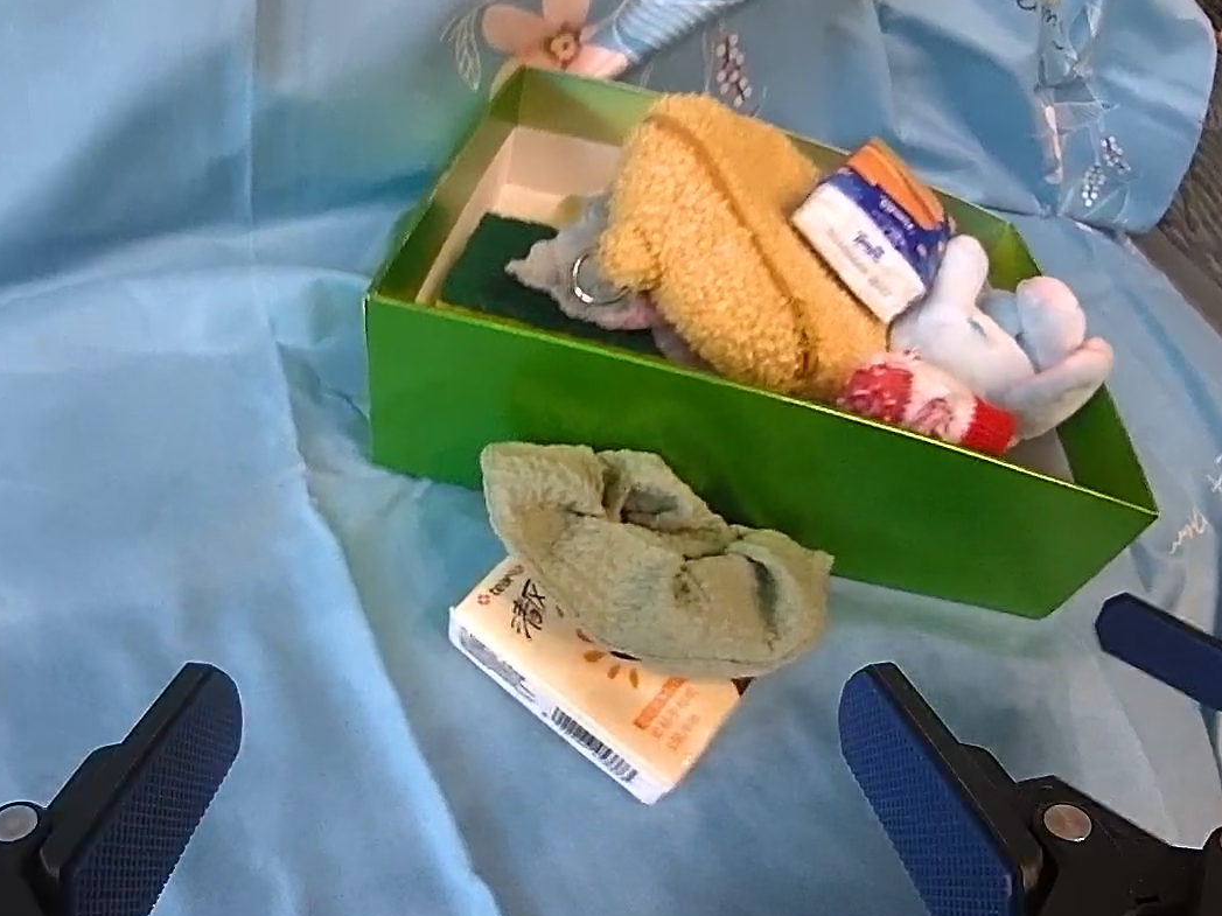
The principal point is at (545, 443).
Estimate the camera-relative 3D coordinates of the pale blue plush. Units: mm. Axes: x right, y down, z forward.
(170, -39, 223)
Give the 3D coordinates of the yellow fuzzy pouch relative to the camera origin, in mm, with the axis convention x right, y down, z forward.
(51, -64, 204)
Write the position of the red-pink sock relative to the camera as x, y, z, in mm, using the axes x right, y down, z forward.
(115, -20, 193)
